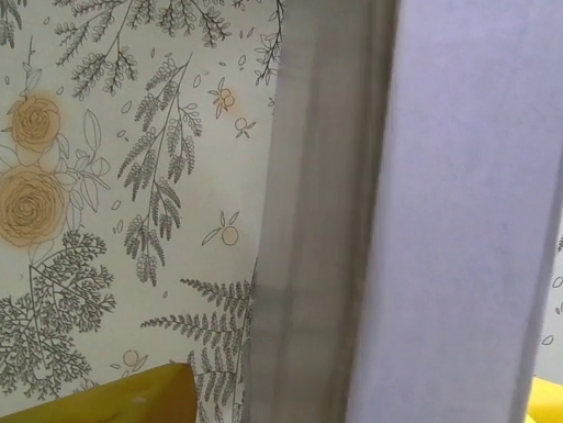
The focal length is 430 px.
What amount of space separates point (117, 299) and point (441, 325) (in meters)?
0.18

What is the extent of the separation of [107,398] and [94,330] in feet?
0.47

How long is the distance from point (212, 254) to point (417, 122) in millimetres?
157

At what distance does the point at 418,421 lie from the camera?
0.06m

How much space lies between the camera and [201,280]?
0.653 ft

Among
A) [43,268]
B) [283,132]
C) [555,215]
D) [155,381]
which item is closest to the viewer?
[555,215]

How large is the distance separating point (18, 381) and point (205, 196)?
12.7 centimetres

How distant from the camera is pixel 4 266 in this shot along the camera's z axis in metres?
0.22

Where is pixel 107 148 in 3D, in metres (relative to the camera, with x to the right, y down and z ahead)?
(-0.084, -0.030, 0.214)

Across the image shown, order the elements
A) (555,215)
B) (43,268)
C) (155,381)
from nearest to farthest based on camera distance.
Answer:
(555,215) < (155,381) < (43,268)

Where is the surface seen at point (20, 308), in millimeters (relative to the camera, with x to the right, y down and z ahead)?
(-126, 47, 213)

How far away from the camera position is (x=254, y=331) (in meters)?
0.19

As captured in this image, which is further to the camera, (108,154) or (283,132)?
(108,154)

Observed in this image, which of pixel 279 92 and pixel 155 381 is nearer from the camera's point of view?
pixel 155 381

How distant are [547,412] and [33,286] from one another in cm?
22.0

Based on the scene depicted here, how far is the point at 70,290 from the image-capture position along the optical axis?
0.688ft

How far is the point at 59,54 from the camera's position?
0.734 ft

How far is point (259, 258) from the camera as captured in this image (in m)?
0.20

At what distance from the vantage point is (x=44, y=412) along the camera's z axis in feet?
0.24

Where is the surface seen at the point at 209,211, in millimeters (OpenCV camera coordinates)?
(-33, 0, 202)

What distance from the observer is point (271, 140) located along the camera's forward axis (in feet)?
0.65

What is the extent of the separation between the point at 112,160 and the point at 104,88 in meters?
0.04

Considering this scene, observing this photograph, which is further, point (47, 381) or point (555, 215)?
point (47, 381)
